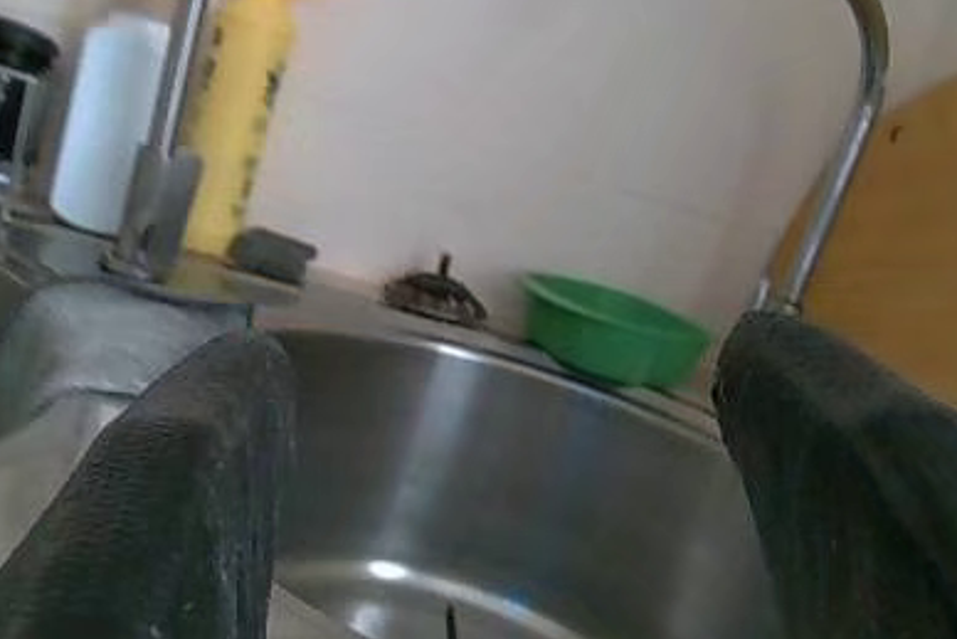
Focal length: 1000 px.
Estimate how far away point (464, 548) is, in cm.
63.3
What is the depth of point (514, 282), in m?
0.736
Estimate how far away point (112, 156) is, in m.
0.591
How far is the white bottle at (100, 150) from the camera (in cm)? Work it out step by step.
True size ≈ 12.9 cm
Endpoints: (83, 229), (132, 15)
Size in the image = √((132 − 83)² + (229 − 15)²) = 220 px
Depth = focal length × true size ÷ size in the image = 1000 × 12.9 ÷ 220 = 58.6 cm
